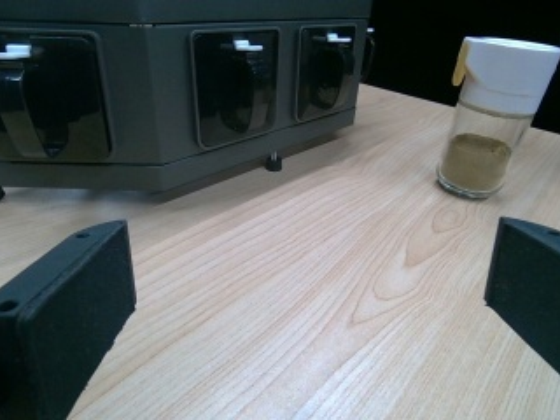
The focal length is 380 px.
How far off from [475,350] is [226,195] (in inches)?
8.56

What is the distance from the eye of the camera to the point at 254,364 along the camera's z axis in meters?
0.18

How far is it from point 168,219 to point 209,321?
0.11 metres

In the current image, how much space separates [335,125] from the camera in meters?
0.43

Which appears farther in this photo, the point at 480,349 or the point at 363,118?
the point at 363,118

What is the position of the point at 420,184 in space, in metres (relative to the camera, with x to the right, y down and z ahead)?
(0.142, -0.026, 0.387)

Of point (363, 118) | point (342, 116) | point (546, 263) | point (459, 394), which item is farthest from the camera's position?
point (363, 118)

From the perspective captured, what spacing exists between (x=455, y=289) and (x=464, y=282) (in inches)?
0.46

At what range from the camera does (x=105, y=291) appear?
0.08 meters

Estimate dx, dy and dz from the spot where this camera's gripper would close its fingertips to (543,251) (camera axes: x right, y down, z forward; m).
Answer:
(0.050, 0.001, -0.031)

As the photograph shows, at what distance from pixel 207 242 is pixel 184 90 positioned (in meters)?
0.11

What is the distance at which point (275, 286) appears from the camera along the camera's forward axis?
0.24 metres

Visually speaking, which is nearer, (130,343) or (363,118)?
(130,343)

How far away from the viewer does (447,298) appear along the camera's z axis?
9.48 inches

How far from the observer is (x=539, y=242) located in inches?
3.28

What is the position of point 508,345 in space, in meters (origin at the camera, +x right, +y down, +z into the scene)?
(0.125, 0.075, 0.211)

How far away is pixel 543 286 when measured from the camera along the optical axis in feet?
0.27

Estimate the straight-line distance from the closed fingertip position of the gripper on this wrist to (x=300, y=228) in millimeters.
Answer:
183

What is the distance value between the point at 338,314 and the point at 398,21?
0.93 m

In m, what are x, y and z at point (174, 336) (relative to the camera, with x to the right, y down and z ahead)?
(-0.055, 0.066, 0.195)

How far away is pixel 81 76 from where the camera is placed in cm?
23.9

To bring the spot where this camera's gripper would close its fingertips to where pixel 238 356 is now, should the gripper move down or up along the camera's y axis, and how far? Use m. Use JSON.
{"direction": "down", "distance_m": 0.065}

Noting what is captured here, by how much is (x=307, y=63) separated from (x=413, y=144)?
0.21 metres

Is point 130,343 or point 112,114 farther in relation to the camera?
point 112,114

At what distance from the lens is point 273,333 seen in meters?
0.20

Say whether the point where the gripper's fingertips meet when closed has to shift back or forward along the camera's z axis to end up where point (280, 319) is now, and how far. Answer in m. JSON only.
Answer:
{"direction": "forward", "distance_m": 0.099}

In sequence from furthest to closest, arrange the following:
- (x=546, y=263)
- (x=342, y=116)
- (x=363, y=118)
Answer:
(x=363, y=118), (x=342, y=116), (x=546, y=263)
